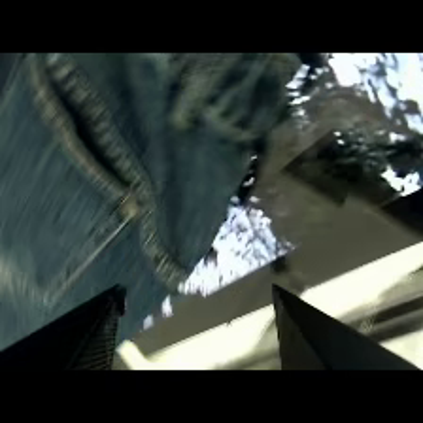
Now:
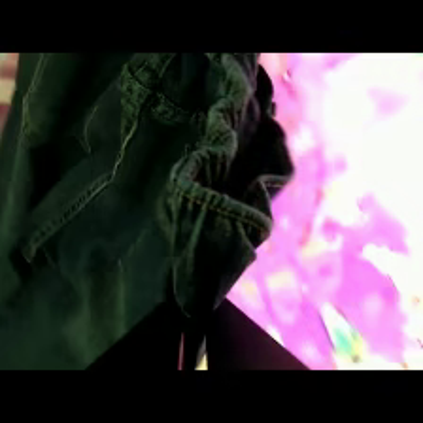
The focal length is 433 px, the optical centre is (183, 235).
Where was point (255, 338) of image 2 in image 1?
on the gripper
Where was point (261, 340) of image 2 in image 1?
on the gripper
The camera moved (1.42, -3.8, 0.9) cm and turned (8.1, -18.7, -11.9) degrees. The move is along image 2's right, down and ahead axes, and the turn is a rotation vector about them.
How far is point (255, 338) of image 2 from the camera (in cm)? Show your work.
Match in image 1: it moves with the camera, so can't triangulate
Depth by eye: about 13.8 cm
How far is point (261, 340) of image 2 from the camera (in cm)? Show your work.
Match in image 1: it moves with the camera, so can't triangulate
Depth by eye: about 13.7 cm
